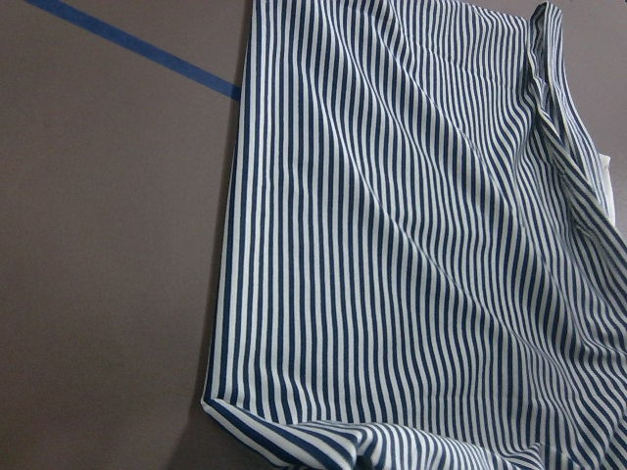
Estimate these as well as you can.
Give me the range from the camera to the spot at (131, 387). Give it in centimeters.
19.7

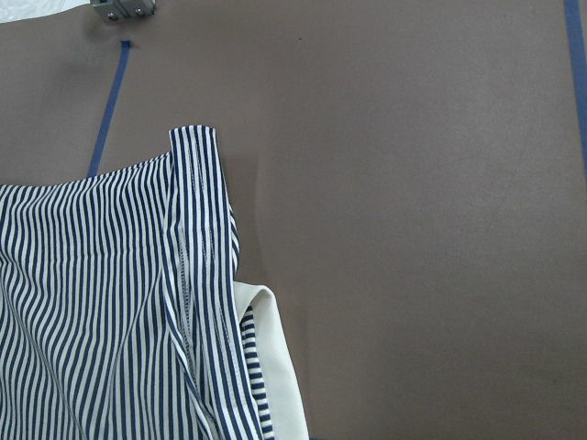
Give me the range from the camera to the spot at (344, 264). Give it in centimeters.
30.1

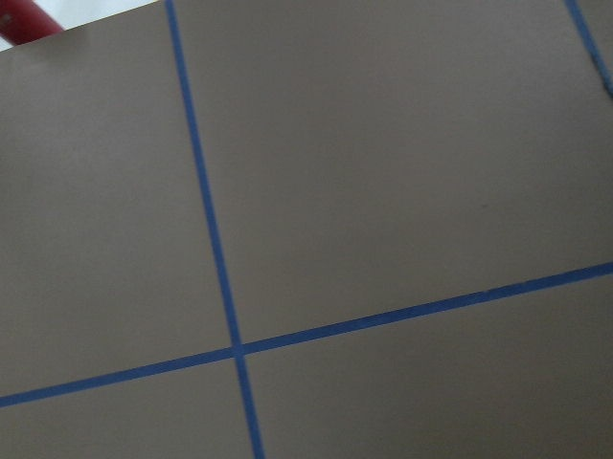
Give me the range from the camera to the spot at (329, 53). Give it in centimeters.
45.8

